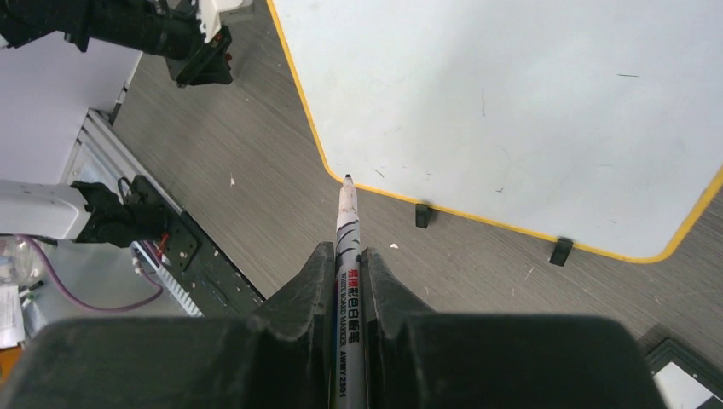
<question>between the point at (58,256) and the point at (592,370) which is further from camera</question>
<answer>point at (58,256)</answer>
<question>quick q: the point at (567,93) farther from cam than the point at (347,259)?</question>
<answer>yes</answer>
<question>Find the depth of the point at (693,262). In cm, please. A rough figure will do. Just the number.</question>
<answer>33</answer>
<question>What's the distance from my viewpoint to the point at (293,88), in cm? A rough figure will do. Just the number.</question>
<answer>52</answer>
